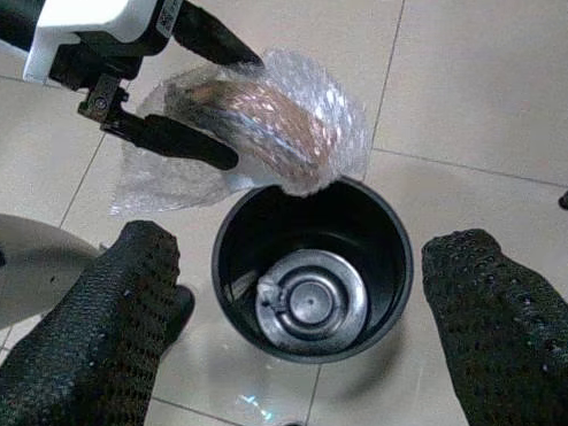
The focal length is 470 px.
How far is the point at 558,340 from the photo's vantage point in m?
0.064

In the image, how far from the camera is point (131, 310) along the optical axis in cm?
7.2

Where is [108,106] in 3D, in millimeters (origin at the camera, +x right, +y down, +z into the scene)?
(-95, -58, 247)

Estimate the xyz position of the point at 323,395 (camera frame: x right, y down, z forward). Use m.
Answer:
(0.060, 0.279, 0.714)

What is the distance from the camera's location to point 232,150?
317mm

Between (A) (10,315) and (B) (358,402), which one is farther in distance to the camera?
(B) (358,402)

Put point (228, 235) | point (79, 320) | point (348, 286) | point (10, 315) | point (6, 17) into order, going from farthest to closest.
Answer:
point (348, 286)
point (228, 235)
point (10, 315)
point (6, 17)
point (79, 320)

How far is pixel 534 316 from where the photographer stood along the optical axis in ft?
0.224

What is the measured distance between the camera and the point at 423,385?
2.320ft

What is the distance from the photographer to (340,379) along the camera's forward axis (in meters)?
0.720

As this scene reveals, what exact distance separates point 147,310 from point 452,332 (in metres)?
0.055

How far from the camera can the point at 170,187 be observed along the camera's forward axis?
358 mm

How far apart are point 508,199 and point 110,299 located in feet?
2.764

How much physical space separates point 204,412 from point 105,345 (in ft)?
2.376

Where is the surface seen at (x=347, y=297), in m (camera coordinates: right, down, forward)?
(0.101, 0.136, 0.749)

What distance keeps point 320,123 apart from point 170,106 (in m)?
0.102

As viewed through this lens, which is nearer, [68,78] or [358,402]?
[68,78]

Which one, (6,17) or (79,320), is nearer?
(79,320)

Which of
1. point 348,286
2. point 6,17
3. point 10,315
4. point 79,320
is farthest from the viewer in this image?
point 348,286

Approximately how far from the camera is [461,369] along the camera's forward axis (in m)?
0.083

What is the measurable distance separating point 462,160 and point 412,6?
357mm

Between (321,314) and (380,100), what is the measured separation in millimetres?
422

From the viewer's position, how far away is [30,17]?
19.8cm
